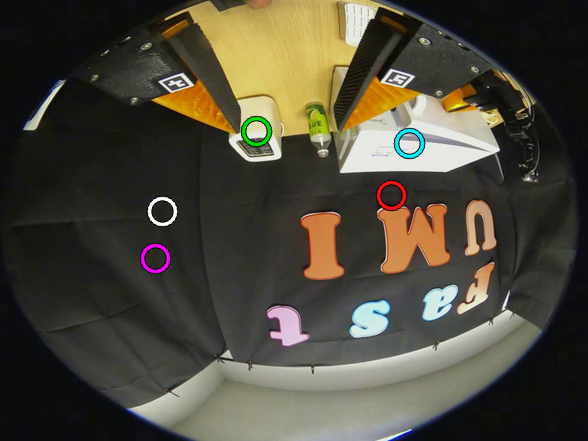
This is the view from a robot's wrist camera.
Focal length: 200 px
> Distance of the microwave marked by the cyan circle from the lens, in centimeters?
33.0 cm
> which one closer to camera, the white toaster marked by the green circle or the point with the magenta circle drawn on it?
The white toaster marked by the green circle
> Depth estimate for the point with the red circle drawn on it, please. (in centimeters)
74.9 cm
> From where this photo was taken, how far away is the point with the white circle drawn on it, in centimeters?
65.8 cm
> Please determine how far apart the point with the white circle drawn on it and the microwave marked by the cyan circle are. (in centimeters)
85.6 cm
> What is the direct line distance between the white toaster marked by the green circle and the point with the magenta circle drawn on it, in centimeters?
65.0 cm
